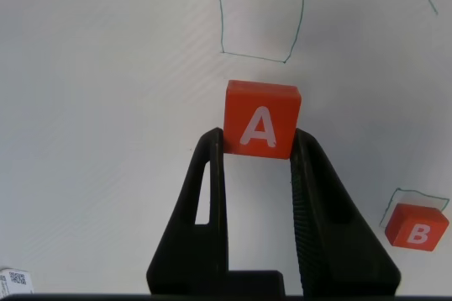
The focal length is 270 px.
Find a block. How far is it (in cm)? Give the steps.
Pixel: (262, 103)
Edges: (257, 155), (265, 83)
Apparent size = √((265 − 257)² + (155 − 83)²) = 72 px
Physical size ≈ 3.1 cm
Distance from the camera = focal length × physical size / apparent size = 270 × 3.1 / 72 = 11.6 cm
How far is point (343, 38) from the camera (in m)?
0.154
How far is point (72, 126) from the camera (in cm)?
19.5
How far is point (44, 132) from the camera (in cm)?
19.9
